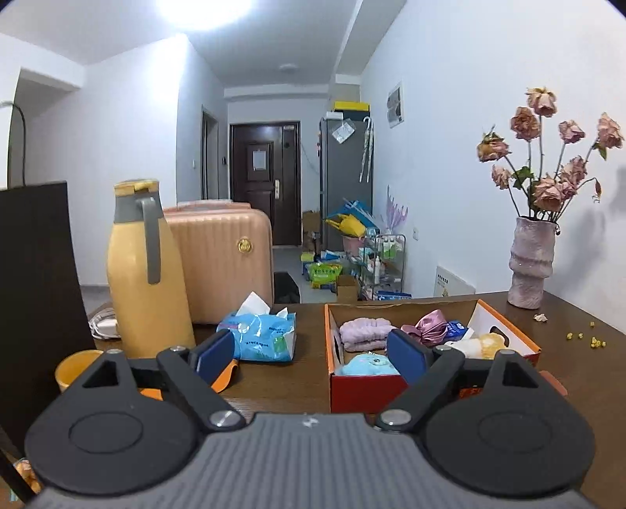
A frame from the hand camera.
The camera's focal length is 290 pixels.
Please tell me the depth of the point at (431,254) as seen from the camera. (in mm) 1729 mm, roughly.
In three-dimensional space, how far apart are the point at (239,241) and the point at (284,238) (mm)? Roughly 4347 mm in a straight line.
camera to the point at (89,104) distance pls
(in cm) The point at (89,104) sits about 212.4 cm away.
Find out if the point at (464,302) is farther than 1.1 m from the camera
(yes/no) no
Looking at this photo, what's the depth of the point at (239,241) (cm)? The point at (239,241) sits about 54.0 cm away.
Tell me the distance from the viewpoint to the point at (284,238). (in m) That's 4.861 m.
